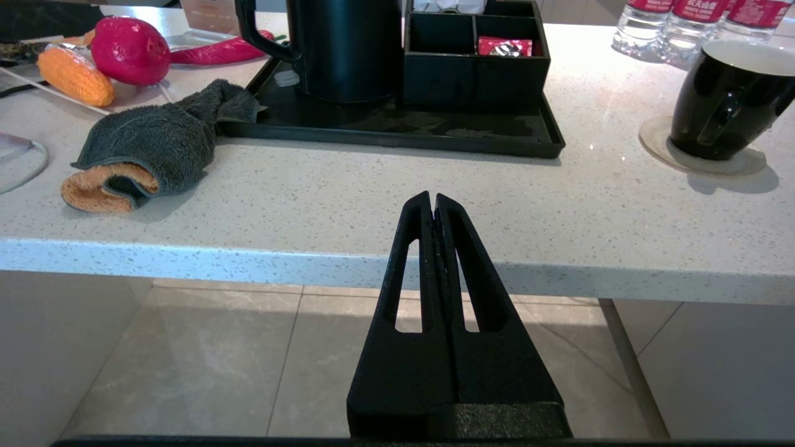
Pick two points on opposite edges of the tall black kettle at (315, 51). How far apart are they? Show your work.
True span ≈ 15.5 cm
Opposite edges: (264, 51), (401, 51)
Apparent span = 401 − 264 = 137 px
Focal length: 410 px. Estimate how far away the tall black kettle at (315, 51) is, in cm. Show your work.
Depth = focal length × true span / apparent span = 410 × 15.5 / 137 = 46.4 cm
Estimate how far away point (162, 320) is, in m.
1.301
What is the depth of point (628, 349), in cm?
123.3
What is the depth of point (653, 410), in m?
1.108
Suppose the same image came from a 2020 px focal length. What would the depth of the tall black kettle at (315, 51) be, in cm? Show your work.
Depth = focal length × true span / apparent span = 2020 × 15.5 / 137 = 228.5 cm
